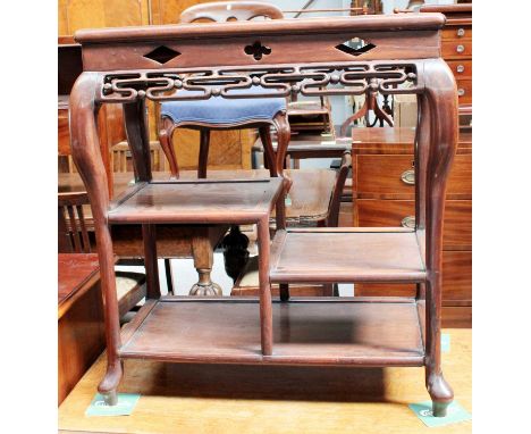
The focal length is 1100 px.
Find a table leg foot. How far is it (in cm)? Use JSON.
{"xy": [439, 394], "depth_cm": 224.8}
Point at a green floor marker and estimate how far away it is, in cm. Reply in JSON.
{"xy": [437, 422], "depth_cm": 227.7}
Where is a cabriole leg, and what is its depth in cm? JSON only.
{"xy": [100, 209], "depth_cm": 225.6}
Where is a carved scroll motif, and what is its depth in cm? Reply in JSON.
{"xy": [264, 80], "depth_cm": 218.9}
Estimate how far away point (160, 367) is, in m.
2.585
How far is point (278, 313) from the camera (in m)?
2.547
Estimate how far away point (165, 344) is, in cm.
235.2
